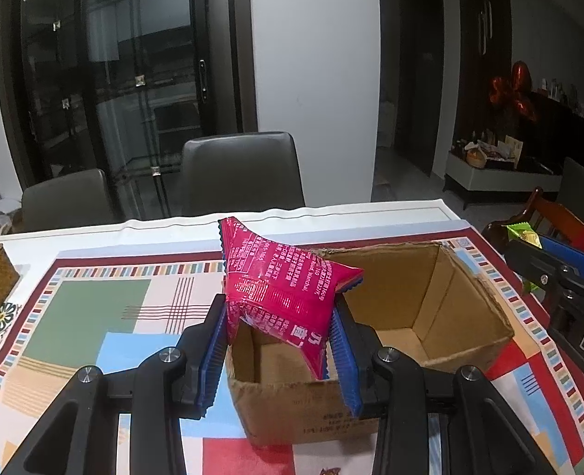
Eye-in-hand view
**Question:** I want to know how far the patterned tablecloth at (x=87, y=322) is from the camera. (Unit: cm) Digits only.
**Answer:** 36.0

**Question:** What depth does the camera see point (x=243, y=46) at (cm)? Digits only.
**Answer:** 101.5

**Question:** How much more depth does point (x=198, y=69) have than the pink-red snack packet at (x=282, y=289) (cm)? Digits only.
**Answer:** 101.2

